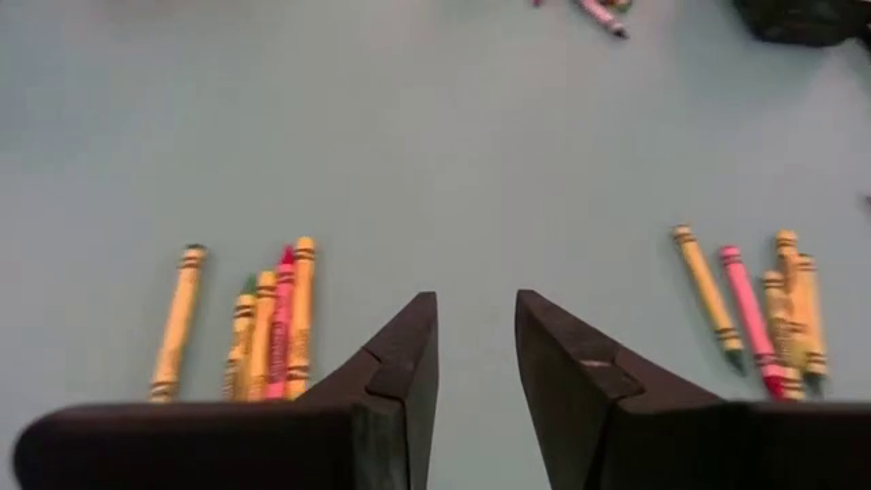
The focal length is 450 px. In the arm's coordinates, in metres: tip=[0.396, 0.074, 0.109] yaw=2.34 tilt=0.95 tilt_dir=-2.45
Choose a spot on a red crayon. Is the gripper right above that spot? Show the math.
Red crayon: at (279, 331)
Where the gripper would land: (430, 420)
Gap right in the image ≈ -0.072 m
Gap up in the image ≈ 0.035 m
Image right, in the arm's axes = (cos(yaw), sin(yaw)) = (cos(2.34), sin(2.34)) = (-0.696, 0.718)
Image up, in the arm's axes = (-sin(yaw), cos(yaw)) = (-0.718, -0.696)
Move = gap right × image right + gap up × image up = -0.072 × (-0.696, 0.718) + 0.035 × (-0.718, -0.696) = (0.025, -0.076) m
Goal = tip + move = (0.396, 0.074) + (0.025, -0.076) = (0.421, -0.002) m
Distance to move = √(0.025² + (-0.076)²) = 0.080 m
Lined up (within 0.02 m)? 0.080 ≥ 0.02, so no
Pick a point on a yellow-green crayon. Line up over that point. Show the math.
Yellow-green crayon: at (724, 328)
Where the gripper would land: (430, 420)
Gap right in the image ≈ 0.161 m
Gap up in the image ≈ 0.051 m
Image right, in the arm's axes = (cos(yaw), sin(yaw)) = (cos(2.34), sin(2.34)) = (-0.696, 0.718)
Image up, in the arm's axes = (-sin(yaw), cos(yaw)) = (-0.718, -0.696)
Move = gap right × image right + gap up × image up = 0.161 × (-0.696, 0.718) + 0.051 × (-0.718, -0.696) = (-0.149, 0.080) m
Goal = tip + move = (0.396, 0.074) + (-0.149, 0.080) = (0.247, 0.154) m
Distance to move = √((-0.149)² + 0.080²) = 0.169 m
Lined up before the move (within 0.02 m)? 0.169 ≥ 0.02, so no
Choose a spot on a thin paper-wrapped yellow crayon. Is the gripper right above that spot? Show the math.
Thin paper-wrapped yellow crayon: at (259, 362)
Where the gripper would land: (430, 420)
Gap right in the image ≈ -0.079 m
Gap up in the image ≈ 0.019 m
Image right, in the arm's axes = (cos(yaw), sin(yaw)) = (cos(2.34), sin(2.34)) = (-0.696, 0.718)
Image up, in the arm's axes = (-sin(yaw), cos(yaw)) = (-0.718, -0.696)
Move = gap right × image right + gap up × image up = -0.079 × (-0.696, 0.718) + 0.019 × (-0.718, -0.696) = (0.041, -0.070) m
Goal = tip + move = (0.396, 0.074) + (0.041, -0.070) = (0.437, 0.004) m
Distance to move = √(0.041² + (-0.070)²) = 0.081 m
Lined up (within 0.02 m)? 0.081 ≥ 0.02, so no
